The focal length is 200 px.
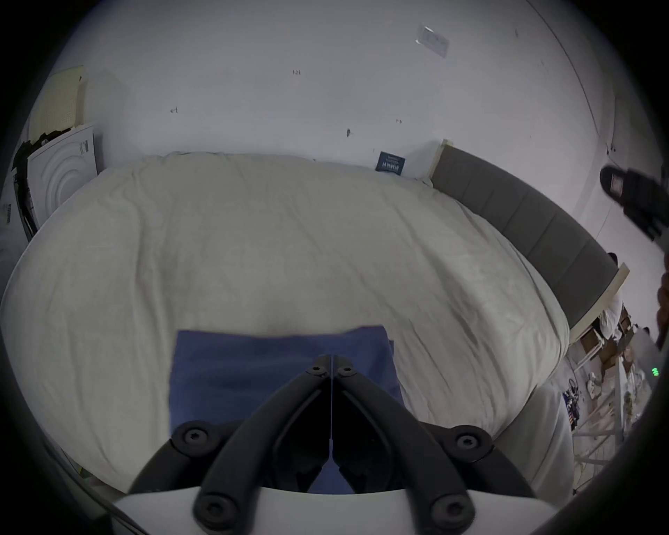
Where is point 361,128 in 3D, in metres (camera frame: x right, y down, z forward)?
(0.149, -0.769, 0.911)

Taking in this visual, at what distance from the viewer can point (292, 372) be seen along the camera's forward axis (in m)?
0.182

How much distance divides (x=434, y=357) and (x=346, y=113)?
1.122 metres

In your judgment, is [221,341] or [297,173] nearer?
[221,341]

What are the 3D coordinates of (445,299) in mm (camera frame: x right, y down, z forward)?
(207, 58, 333)

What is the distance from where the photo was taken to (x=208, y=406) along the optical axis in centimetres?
13.2

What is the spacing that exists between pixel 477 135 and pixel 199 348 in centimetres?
175.1

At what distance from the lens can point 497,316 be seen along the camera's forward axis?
13.01 inches

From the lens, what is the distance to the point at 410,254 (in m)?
0.416

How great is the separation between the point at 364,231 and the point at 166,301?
0.394 metres

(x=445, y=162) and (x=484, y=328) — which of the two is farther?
(x=445, y=162)

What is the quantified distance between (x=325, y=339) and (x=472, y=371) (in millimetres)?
234

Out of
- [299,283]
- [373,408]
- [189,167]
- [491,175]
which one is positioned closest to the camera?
[373,408]

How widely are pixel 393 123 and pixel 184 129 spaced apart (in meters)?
1.164

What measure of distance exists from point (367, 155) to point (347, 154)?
0.120 metres

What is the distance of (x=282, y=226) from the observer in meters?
0.379

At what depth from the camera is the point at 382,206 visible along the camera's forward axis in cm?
57.3

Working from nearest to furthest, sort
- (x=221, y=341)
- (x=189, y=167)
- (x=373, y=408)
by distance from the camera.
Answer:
(x=373, y=408), (x=221, y=341), (x=189, y=167)

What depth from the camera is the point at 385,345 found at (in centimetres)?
23.7

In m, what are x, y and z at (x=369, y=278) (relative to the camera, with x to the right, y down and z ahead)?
(0.059, 0.017, 0.328)

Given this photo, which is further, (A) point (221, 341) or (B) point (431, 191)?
(B) point (431, 191)

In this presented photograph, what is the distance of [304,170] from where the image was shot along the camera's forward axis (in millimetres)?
701

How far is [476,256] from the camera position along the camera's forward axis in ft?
1.605
